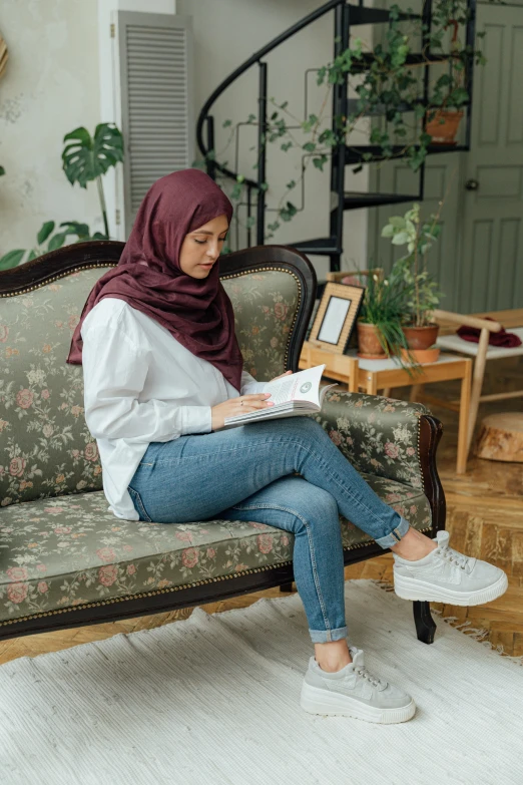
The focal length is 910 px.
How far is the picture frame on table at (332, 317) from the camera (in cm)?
366.4
